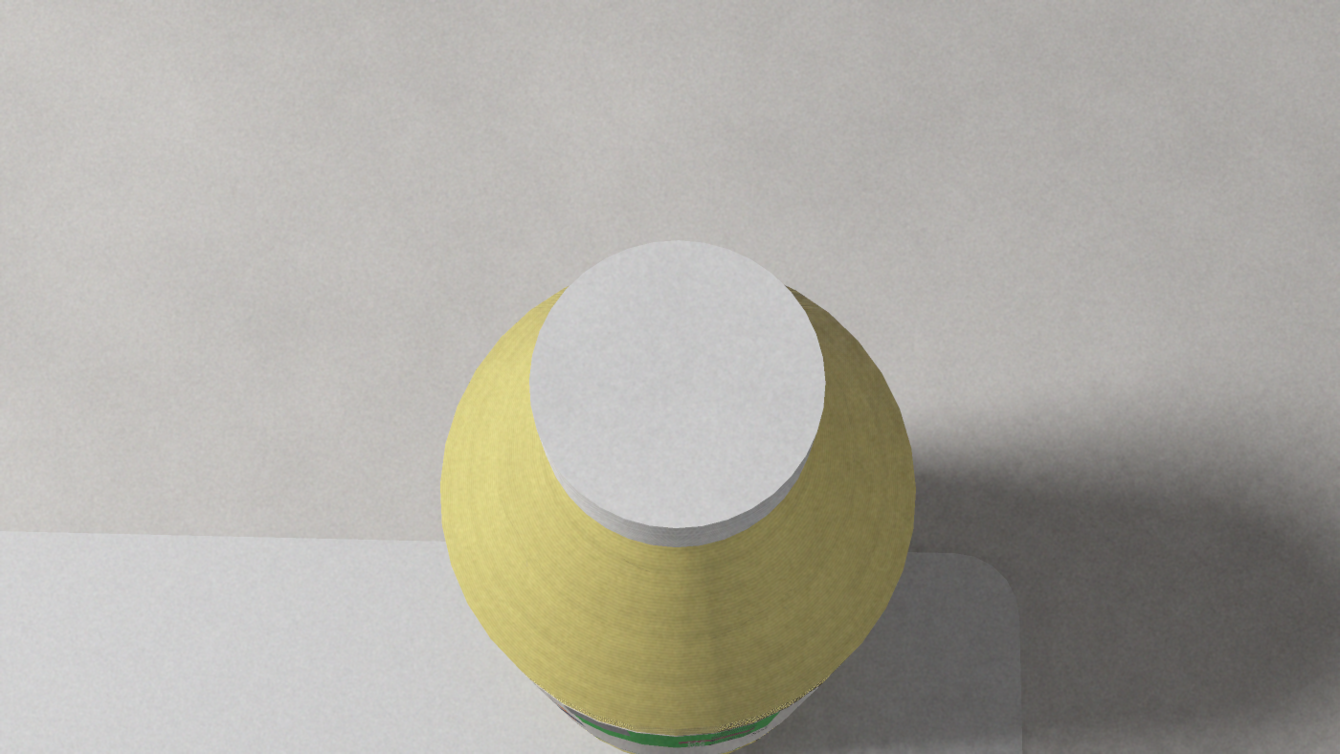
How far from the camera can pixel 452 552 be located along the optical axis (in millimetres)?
237

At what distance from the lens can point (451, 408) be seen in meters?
0.384

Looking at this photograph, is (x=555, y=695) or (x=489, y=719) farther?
(x=489, y=719)

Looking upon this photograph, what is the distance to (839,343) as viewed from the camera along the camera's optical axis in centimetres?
23.6

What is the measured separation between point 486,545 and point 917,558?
0.547 feet

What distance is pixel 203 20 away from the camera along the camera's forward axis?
405 mm

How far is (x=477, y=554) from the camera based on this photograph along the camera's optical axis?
23.0 cm

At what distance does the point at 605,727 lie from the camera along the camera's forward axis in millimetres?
266

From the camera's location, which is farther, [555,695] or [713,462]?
[555,695]

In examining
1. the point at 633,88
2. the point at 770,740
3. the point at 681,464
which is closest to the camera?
the point at 681,464

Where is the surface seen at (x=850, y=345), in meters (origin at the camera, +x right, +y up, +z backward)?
(0.024, 0.004, -0.240)

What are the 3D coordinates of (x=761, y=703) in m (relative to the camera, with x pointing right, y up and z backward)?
(0.012, -0.042, -0.231)

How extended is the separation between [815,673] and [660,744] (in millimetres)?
61

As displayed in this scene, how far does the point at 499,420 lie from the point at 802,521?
41 mm

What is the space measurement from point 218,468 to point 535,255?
8.1 cm

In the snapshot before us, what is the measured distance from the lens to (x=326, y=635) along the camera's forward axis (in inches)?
14.63

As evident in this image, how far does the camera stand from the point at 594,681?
22.7 cm
